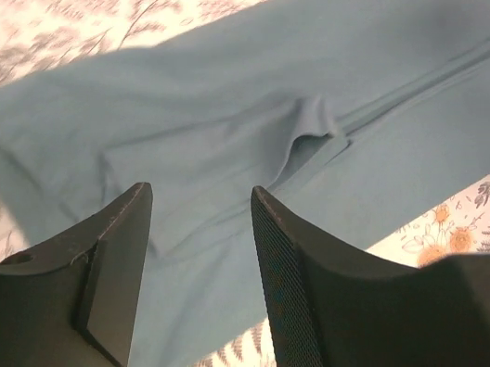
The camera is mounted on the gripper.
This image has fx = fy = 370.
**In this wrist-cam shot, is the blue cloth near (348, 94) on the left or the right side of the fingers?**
right

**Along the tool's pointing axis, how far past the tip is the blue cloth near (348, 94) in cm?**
18.1

